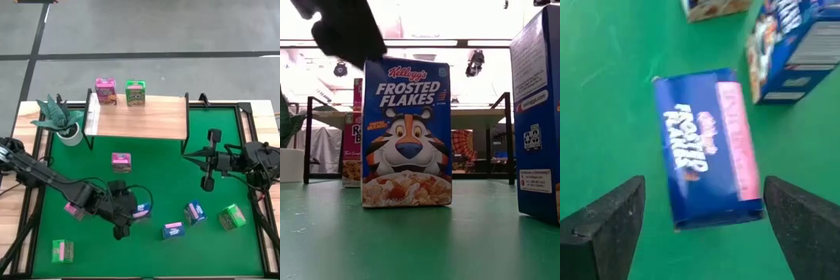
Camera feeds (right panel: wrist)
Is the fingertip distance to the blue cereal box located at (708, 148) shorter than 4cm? Yes
